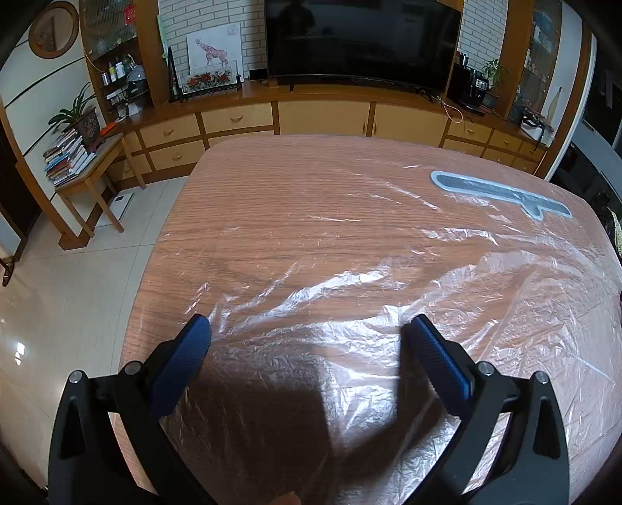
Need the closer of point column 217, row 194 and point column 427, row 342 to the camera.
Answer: Point column 427, row 342.
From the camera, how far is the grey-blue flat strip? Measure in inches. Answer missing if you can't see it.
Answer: Roughly 7.1 inches.
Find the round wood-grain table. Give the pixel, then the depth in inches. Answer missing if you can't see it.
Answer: column 295, row 202, 6.3 inches
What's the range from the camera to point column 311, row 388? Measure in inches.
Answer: Roughly 3.7 inches.
